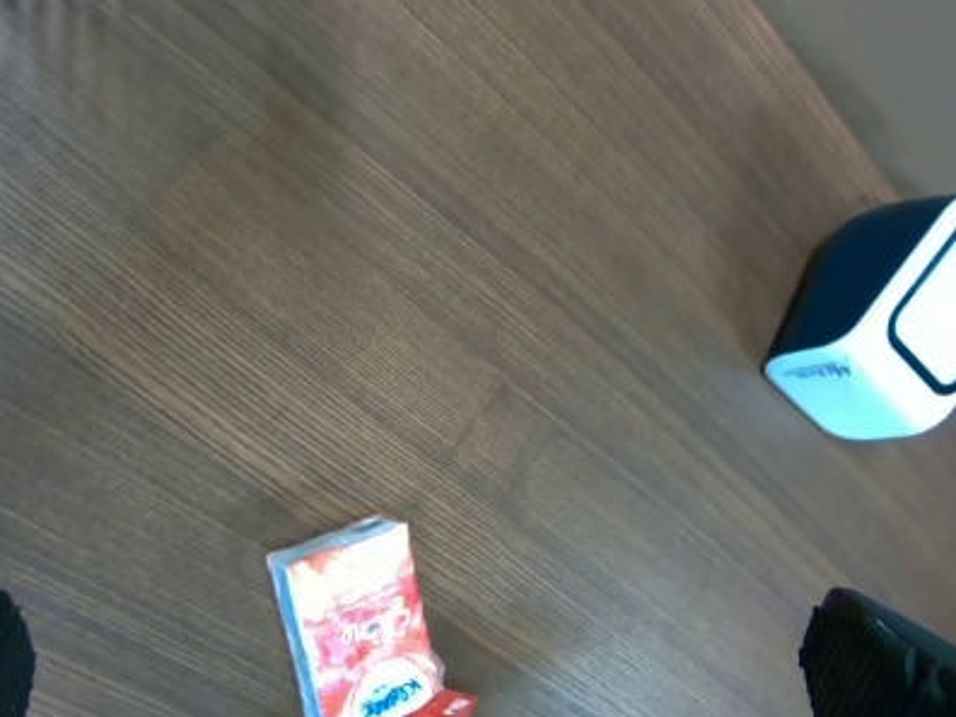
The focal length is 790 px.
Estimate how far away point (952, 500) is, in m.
0.522
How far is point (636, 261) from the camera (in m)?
0.403
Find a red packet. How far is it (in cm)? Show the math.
Location: (348, 592)
Edge pixels: (292, 647), (421, 615)
Apparent size = sqrt((421 - 292)**2 + (647 - 615)**2) = 133 px
True size ~ 5.1 cm
Distance = focal length * true size / apparent size = 790 * 5.1 / 133 = 30.3 cm
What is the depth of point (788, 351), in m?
0.426
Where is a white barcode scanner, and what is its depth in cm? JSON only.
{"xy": [928, 278], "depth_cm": 39.3}
